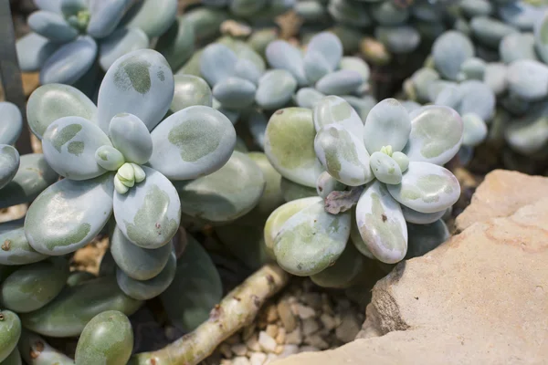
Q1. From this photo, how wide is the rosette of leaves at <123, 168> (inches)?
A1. 3.8 in

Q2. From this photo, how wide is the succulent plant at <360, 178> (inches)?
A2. 3.7 in

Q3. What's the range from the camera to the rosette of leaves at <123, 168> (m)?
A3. 0.341 m

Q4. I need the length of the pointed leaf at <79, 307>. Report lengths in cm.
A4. 5.2 cm

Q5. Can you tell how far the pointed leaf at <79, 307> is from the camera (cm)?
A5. 37.5 cm

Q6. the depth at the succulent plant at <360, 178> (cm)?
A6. 35.1 cm

